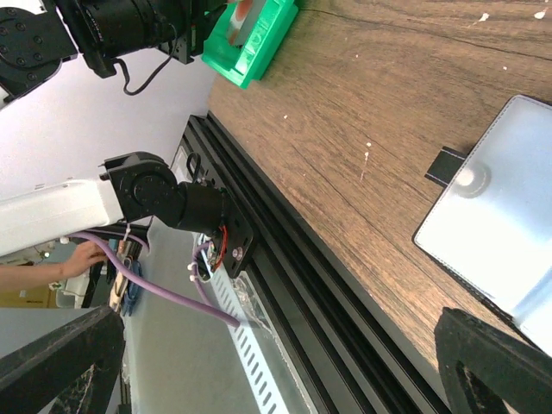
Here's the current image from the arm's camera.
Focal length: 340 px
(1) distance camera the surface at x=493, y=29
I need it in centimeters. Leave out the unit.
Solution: 20.8
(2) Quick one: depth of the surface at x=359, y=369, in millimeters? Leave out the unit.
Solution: 240
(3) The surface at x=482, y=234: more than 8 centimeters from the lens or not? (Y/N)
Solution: Y
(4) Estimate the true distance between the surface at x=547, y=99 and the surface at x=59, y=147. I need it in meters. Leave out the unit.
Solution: 0.706
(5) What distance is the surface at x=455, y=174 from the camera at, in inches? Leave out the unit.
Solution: 7.3
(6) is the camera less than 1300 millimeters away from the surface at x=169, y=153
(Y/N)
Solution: Y
